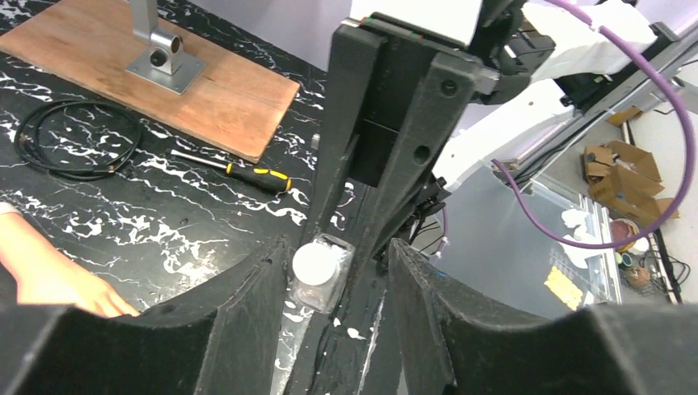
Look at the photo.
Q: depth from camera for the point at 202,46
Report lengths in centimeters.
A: 69.5 centimeters or so.
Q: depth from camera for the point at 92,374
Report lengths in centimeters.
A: Depth: 3.7 centimeters.
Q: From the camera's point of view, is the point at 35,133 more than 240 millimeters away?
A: Yep.
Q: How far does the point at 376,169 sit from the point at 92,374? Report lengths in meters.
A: Approximately 0.193 meters.
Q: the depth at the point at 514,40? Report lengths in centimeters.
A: Its depth is about 27.5 centimeters.
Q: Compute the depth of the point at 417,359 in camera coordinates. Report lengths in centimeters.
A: The depth is 9.2 centimeters.
